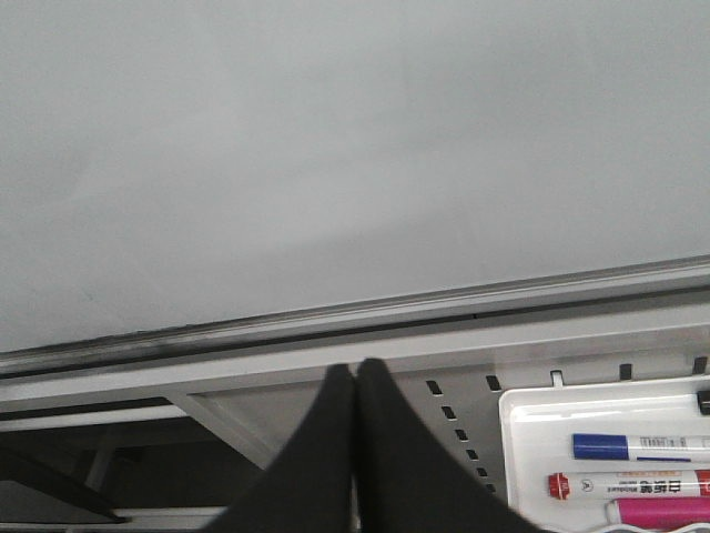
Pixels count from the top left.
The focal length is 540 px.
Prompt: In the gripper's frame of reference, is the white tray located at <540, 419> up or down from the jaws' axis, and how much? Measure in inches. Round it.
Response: Down 6 in

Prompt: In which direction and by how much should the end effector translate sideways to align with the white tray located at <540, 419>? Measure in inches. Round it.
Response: Right 5 in

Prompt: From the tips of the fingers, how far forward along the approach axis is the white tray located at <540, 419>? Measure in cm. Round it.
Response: 20 cm

